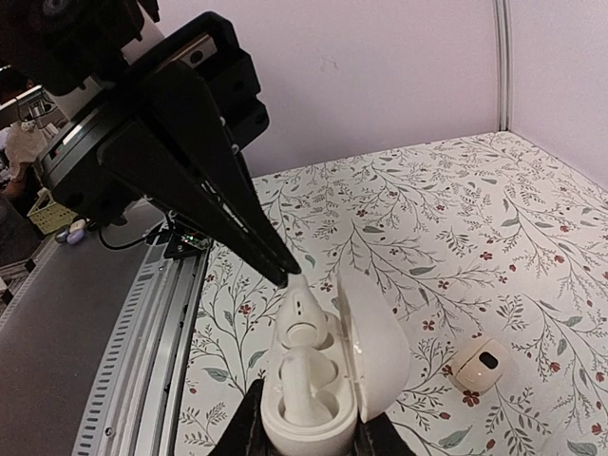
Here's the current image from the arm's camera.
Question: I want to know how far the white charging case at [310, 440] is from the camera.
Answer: 5.9 cm

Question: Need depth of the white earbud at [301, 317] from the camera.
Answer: 9.8 cm

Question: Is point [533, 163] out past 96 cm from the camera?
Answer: No

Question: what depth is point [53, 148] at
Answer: 9.8 cm

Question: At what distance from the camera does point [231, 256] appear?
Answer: 47.9 cm

